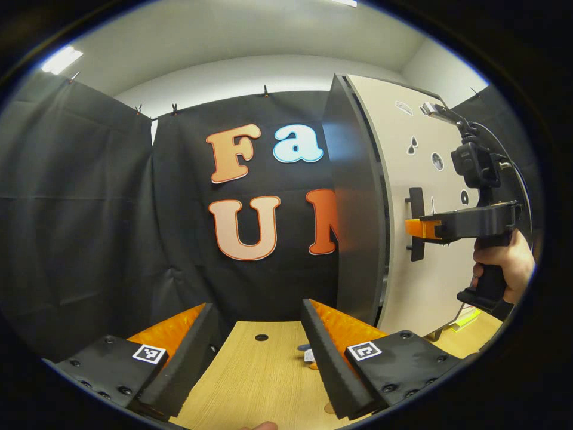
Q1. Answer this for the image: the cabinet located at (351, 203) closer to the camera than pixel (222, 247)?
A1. Yes

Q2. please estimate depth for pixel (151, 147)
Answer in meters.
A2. 0.735 m

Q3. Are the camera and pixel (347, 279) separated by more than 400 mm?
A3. Yes

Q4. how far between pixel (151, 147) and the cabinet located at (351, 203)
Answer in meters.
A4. 0.951 m

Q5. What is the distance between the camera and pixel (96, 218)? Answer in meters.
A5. 0.407 m

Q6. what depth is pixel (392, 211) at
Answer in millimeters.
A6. 344 mm

